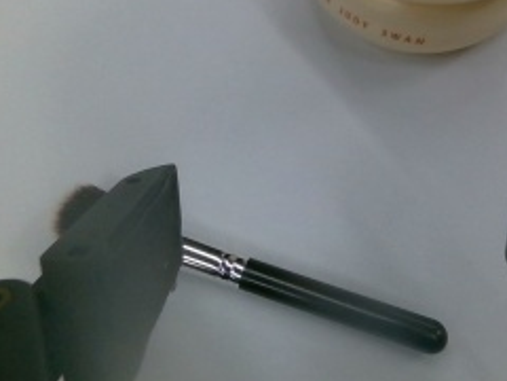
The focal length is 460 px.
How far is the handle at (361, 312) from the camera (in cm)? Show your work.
Actual size ≈ 7.4 cm
Edges: (242, 273), (446, 341)
Size in pixels = √((446 - 242)² + (341 - 273)²) = 215 px
Depth = focal length × actual size / size in pixels = 460 × 7.4 / 215 = 15.8 cm
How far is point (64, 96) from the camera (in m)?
0.207
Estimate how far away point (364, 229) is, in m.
0.179
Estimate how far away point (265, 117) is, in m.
0.198
